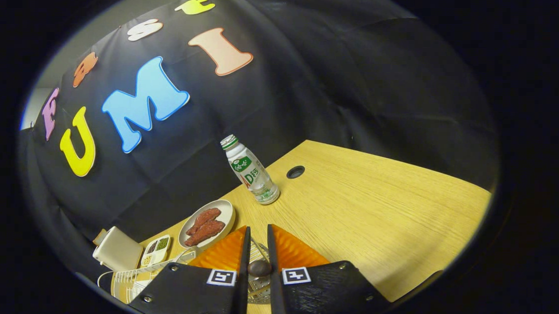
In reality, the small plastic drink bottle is 59 millimetres wide.
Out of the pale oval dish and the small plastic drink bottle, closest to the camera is the small plastic drink bottle.
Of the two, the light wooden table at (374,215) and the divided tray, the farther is the divided tray.
